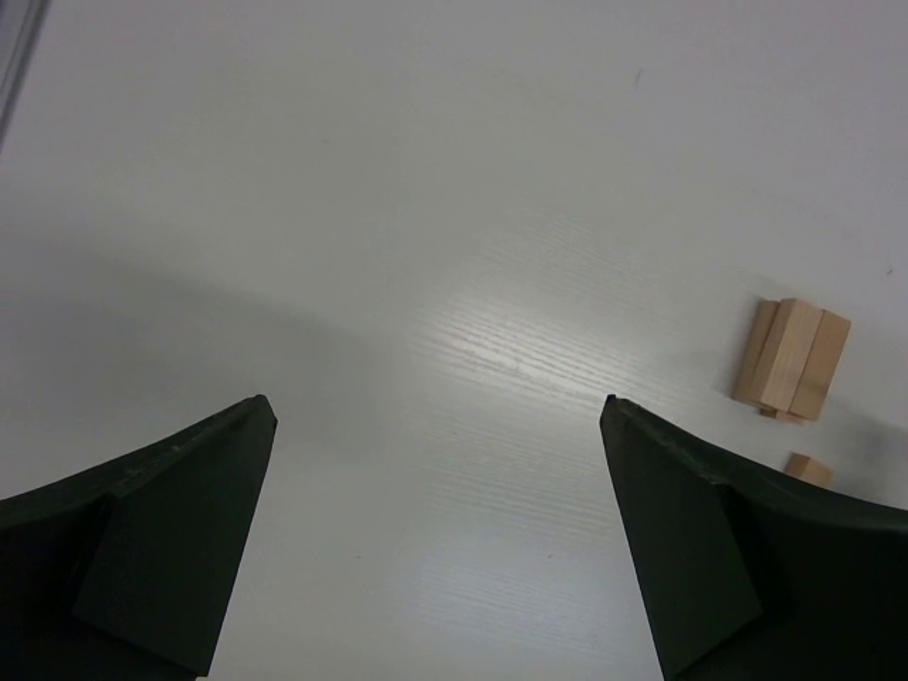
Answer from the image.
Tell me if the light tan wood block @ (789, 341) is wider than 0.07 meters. no
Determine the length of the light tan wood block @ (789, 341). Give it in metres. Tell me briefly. 0.08 meters, roughly.
